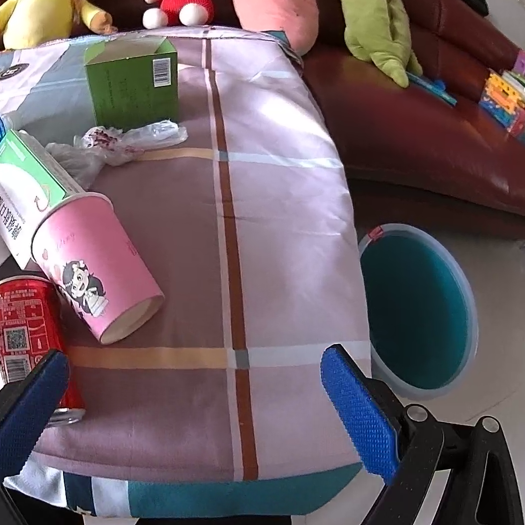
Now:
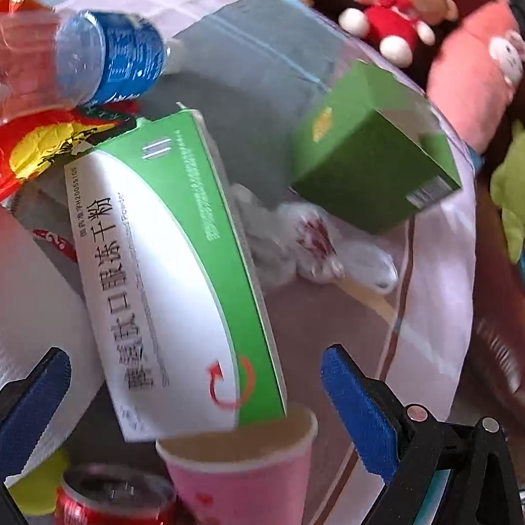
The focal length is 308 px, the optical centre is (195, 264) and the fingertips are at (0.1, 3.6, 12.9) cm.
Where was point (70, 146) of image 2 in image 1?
out of view
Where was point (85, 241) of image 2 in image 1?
out of view
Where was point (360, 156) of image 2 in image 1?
[106, 88]
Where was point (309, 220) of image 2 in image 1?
[90, 133]
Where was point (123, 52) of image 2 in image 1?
out of view
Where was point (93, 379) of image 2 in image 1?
[4, 251]
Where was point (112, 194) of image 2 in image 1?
out of view
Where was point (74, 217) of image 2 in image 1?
out of view
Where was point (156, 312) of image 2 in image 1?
[14, 200]
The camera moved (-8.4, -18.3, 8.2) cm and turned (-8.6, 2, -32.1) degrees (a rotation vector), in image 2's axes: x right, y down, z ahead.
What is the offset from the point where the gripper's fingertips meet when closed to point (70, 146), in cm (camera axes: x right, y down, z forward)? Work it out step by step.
In image 1: out of view, so can't triangulate
Depth by eye ≈ 15.4 cm
Right of the camera ≈ -7.0 cm
Down from the camera ≈ -6.6 cm
Offset = (right, down, depth) − fingertips = (-7.0, -6.6, 15.4) − (0.1, 3.6, 12.9) = (-7.1, -10.2, 2.5) cm
If I closed now, would that point be between the fingertips? no
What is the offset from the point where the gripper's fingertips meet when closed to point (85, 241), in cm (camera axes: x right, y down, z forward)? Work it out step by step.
In image 1: out of view, so can't triangulate
Depth by eye ≈ 13.7 cm
Right of the camera ≈ -5.1 cm
Down from the camera ≈ -1.1 cm
Offset = (right, down, depth) − fingertips = (-5.1, -1.1, 13.7) − (0.1, 3.6, 12.9) = (-5.2, -4.7, 0.8) cm
If I closed now, would that point be between the fingertips? no
